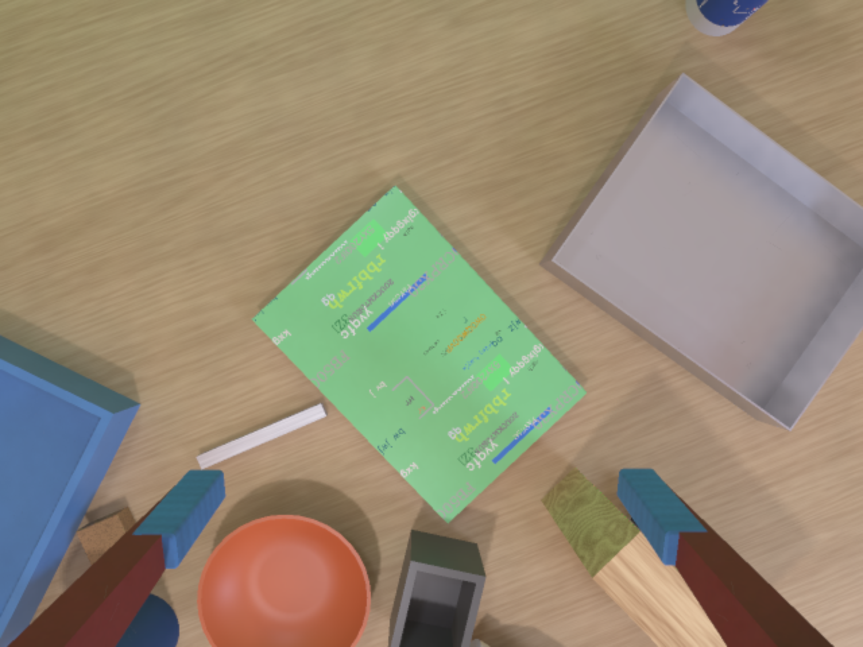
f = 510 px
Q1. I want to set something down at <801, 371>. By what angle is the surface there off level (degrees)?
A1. 90

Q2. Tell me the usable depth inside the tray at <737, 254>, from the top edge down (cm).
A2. 3.8

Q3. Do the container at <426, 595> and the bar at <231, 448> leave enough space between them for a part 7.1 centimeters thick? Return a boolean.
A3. true

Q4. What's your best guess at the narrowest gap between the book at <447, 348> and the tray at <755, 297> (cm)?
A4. 4.4

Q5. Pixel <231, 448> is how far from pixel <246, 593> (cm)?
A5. 12.2

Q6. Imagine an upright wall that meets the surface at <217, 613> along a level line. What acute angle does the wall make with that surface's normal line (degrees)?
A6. 54

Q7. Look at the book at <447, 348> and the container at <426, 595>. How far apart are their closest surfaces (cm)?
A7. 1.7

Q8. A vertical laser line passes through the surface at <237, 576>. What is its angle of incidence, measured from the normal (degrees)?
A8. 33

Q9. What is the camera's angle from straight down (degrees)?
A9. 3

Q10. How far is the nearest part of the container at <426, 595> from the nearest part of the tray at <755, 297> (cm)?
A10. 22.2

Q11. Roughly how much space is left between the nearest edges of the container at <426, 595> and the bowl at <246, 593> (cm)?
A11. 2.0

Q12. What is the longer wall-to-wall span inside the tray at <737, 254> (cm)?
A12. 22.8

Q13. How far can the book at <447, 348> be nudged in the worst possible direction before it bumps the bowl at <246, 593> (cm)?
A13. 6.3

